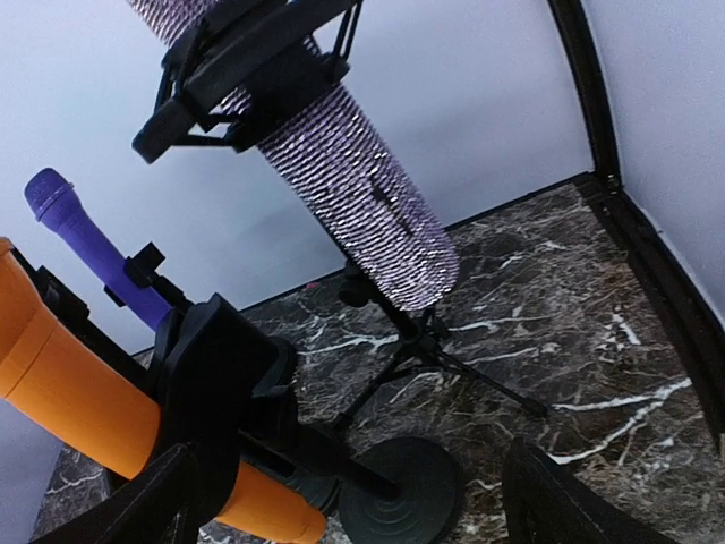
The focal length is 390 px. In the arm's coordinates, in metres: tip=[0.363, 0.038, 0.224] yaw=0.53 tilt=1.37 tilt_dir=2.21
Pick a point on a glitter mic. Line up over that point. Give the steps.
Glitter mic: at (257, 68)
Where the gripper would land: below the picture
Error right in the picture ≈ 0.021 m
Error up in the picture ≈ 0.058 m
Picture right, in the arm's axes = (cos(yaw), sin(yaw)) = (cos(0.53), sin(0.53)) = (0.863, 0.506)
Picture up, in the arm's axes = (-sin(yaw), cos(yaw)) = (-0.506, 0.863)
Move = error right × picture right + error up × picture up = 0.021 × (0.863, 0.506) + 0.058 × (-0.506, 0.863) = (-0.011, 0.061) m
Goal = tip + move = (0.363, 0.038) + (-0.011, 0.061) = (0.352, 0.099) m
Distance to move = √((-0.011)² + 0.061²) = 0.062 m
Lined up to begin with (within 0.02 m)? 0.062 ≥ 0.02, so no
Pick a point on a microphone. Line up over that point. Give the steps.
Microphone: at (53, 379)
Where the gripper would land: below the picture
Error right in the picture ≈ -0.075 m
Error up in the picture ≈ 0.011 m
Picture right, in the arm's axes = (cos(yaw), sin(yaw)) = (cos(0.53), sin(0.53)) = (0.863, 0.506)
Picture up, in the arm's axes = (-sin(yaw), cos(yaw)) = (-0.506, 0.863)
Move = error right × picture right + error up × picture up = -0.075 × (0.863, 0.506) + 0.011 × (-0.506, 0.863) = (-0.070, -0.028) m
Goal = tip + move = (0.363, 0.038) + (-0.070, -0.028) = (0.293, 0.010) m
Distance to move = √((-0.070)² + (-0.028)²) = 0.075 m
Lined up to begin with (within 0.02 m)? 0.075 ≥ 0.02, so no
